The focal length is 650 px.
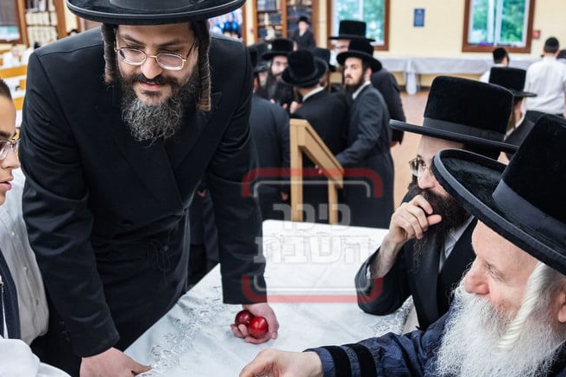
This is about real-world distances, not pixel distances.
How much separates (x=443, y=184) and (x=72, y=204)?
43.7 inches

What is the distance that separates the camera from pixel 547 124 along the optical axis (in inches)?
44.5

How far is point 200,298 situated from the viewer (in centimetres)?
237

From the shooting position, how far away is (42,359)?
2202mm

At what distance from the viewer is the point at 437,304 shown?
2.15m

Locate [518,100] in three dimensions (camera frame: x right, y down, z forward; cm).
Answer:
(200, -74, 548)

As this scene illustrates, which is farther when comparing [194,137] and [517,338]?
[194,137]

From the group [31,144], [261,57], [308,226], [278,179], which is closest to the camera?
[31,144]

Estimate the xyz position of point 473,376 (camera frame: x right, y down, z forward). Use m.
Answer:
(0.41, 0.41, 1.37)

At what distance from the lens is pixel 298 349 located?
6.64ft

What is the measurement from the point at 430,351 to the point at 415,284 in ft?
1.68

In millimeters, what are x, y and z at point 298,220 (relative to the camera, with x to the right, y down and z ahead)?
(94, 198, 3959)

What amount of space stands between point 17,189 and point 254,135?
99.1 inches

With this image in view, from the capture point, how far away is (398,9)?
1639cm

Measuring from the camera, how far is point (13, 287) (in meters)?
1.69

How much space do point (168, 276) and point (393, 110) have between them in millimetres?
4070

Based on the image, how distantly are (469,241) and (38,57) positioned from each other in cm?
143

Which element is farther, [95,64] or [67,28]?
[67,28]

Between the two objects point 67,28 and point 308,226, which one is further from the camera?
point 67,28

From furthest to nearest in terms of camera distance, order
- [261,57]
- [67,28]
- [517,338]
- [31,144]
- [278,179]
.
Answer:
[67,28] > [261,57] > [278,179] > [31,144] > [517,338]

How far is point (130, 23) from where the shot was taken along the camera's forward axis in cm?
174

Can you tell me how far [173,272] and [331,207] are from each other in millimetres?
2218

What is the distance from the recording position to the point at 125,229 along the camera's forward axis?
85.7 inches
